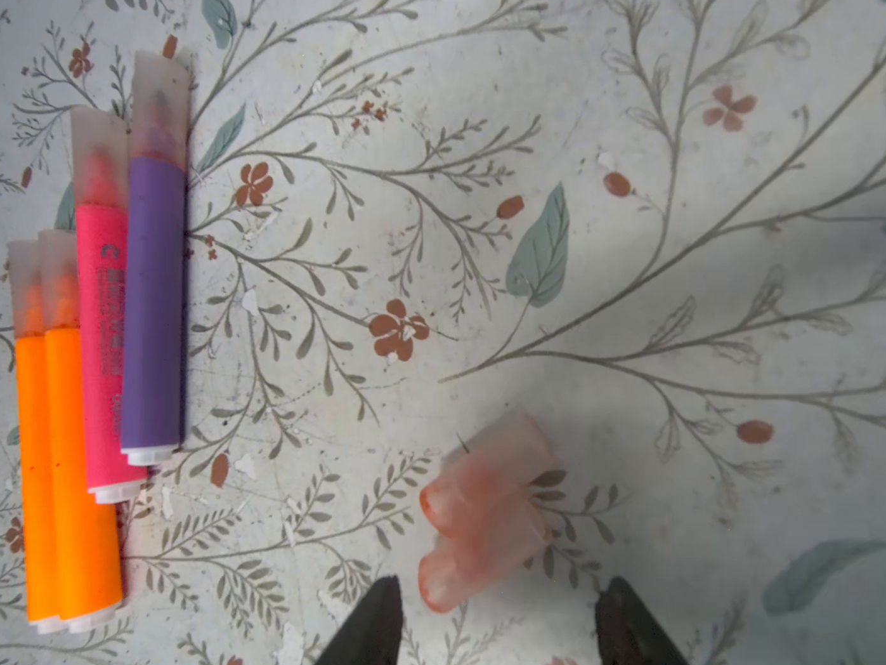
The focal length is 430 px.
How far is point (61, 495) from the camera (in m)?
0.146
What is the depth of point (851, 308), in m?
0.103
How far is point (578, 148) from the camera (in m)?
0.122
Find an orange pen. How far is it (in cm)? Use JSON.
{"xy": [86, 523], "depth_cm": 14.7}
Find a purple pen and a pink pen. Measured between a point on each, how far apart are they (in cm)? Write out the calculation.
Purple pen: pixel (162, 79), depth: about 15.1 cm
Pink pen: pixel (99, 132), depth: about 15.7 cm
Offset in the image plane: about 3.2 cm
Depth offset = 15.7 - 15.1 = 0.6 cm
Total distance = sqrt(offset in the image plane^2 + depth offset^2) = sqrt(3.2^2 + 0.6^2) = 3.3 cm
